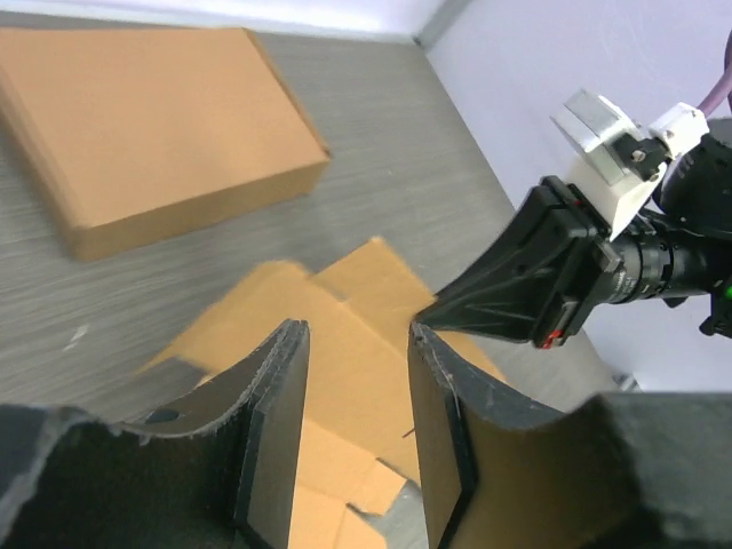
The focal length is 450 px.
Given 20 in, is the spot at <145, 189> nearer the camera than that? Yep.
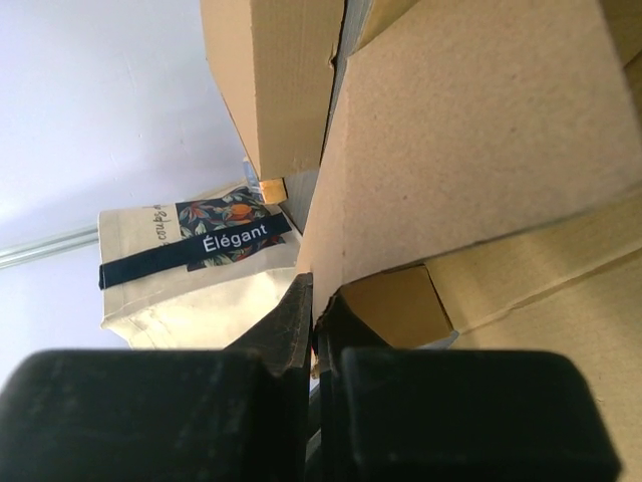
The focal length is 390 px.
Given 40 in, is the spot at <115, 324> nearer the camera than that? Yep.
